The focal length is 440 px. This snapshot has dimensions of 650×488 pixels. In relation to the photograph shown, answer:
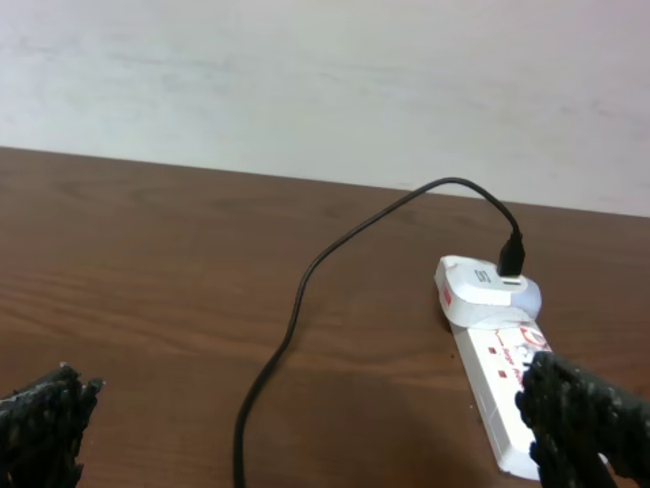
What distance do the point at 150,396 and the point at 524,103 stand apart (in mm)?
537

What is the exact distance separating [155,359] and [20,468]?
250 millimetres

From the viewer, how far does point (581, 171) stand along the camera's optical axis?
609 millimetres

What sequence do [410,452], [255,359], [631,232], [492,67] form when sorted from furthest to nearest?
[631,232] → [492,67] → [255,359] → [410,452]

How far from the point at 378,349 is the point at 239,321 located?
11.4 cm

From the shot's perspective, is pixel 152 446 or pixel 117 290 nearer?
pixel 152 446

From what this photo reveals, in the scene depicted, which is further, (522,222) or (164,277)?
(522,222)

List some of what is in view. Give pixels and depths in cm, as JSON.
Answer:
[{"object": "socket", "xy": [499, 359], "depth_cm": 31.6}]

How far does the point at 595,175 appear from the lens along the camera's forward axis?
61.1 cm

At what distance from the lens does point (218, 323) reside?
1.155 feet

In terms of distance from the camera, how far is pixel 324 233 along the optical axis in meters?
0.50

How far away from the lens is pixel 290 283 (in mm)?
409

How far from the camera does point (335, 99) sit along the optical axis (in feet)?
1.86

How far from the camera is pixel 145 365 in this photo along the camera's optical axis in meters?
0.31

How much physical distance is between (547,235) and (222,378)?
43.8cm

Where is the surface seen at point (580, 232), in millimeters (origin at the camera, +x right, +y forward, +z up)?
(318, 573, 14)

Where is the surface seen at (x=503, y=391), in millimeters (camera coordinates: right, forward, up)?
(115, 293, -95)

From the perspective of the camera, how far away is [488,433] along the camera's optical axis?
29.2 centimetres
